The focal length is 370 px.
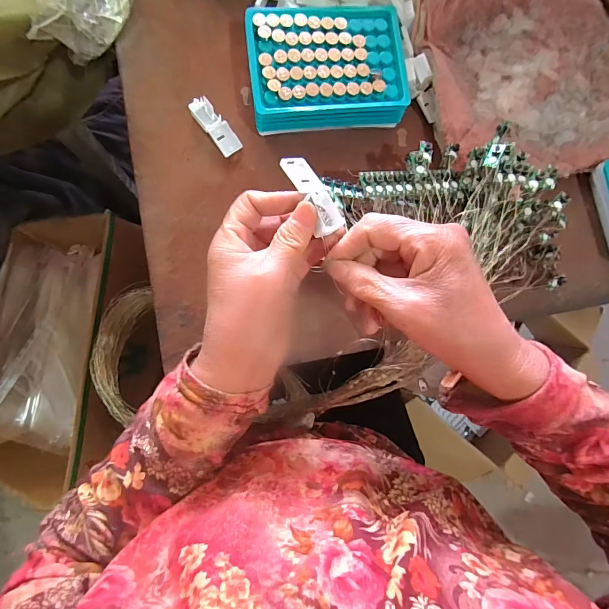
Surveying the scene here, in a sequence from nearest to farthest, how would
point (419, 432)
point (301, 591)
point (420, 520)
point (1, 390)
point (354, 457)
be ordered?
point (301, 591) → point (420, 520) → point (354, 457) → point (1, 390) → point (419, 432)

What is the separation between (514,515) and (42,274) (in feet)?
4.366

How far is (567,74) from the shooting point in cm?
36.5

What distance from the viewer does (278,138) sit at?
337 millimetres

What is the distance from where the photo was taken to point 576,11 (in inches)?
14.59

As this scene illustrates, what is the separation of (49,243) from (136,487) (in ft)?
2.139

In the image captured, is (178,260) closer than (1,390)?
Yes

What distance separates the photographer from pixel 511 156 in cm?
30.6

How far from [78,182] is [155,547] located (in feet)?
2.445

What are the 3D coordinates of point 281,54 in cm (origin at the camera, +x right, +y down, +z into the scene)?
(-2.0, -21.1, 30.2)

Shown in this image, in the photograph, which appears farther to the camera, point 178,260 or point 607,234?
point 607,234

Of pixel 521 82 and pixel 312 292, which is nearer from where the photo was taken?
pixel 312 292

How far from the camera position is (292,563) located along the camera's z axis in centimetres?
19.3

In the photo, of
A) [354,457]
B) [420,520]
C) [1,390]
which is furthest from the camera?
[1,390]

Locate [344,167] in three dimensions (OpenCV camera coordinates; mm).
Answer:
(36, -129, 343)

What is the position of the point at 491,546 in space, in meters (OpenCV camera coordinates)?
(0.118, 0.155, 0.249)

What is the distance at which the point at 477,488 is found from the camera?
1140 mm

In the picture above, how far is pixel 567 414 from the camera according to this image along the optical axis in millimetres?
217

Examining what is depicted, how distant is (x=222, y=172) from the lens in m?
0.325

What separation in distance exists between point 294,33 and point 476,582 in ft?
1.311

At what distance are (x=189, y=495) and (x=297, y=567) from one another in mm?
88

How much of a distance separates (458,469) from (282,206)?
119.8 centimetres

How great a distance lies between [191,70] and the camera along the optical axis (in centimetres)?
33.2
